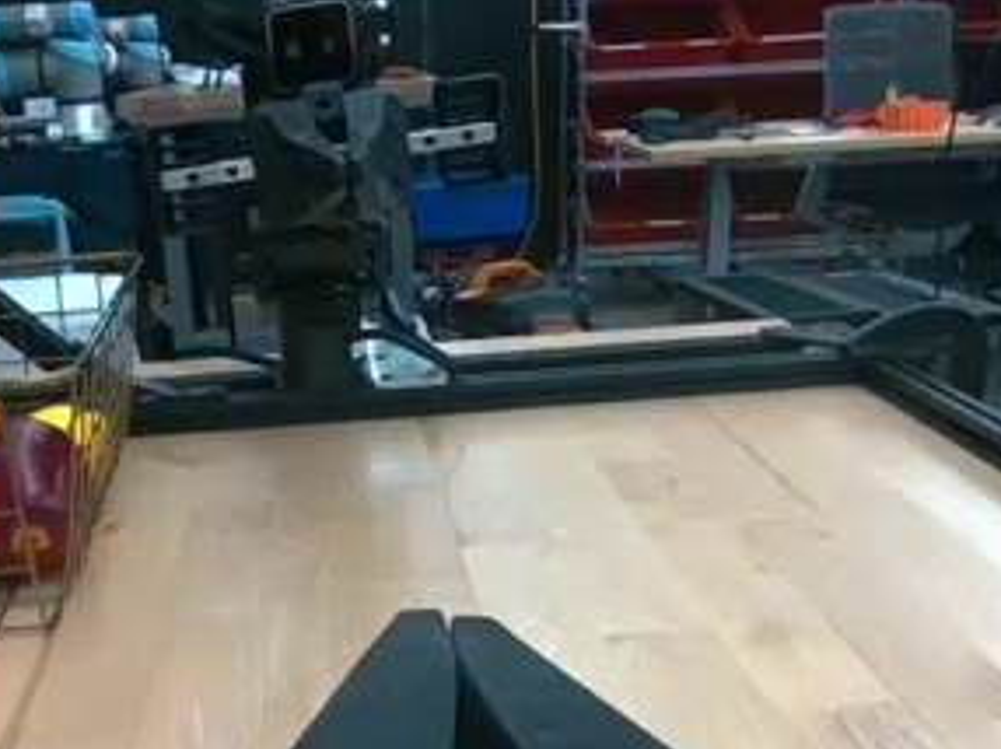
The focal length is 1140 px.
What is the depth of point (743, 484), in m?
0.62
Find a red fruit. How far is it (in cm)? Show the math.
Position in the image: (19, 460)
Edges: (21, 418), (21, 572)
Span in pixels = 572 − 418 = 154 px
True span ≈ 7.7 cm
Distance from the camera = focal length × true span / span in pixels = 1140 × 7.7 / 154 = 57.0 cm
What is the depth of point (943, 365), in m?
0.77
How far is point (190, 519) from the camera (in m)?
0.62
